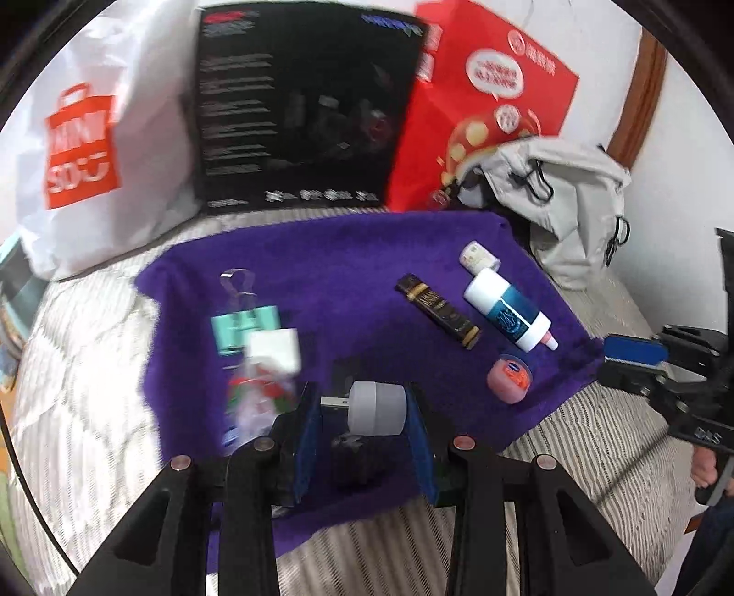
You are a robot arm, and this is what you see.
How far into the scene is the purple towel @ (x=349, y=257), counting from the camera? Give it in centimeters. 24.3 centimeters.
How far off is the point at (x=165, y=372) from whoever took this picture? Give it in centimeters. 12.7 centimeters.
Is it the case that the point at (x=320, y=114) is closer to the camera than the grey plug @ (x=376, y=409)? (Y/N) N.
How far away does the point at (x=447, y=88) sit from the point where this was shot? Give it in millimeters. 196 millimeters.
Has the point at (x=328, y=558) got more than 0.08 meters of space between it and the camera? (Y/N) Y.
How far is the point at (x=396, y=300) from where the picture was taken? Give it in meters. 0.225 meters.
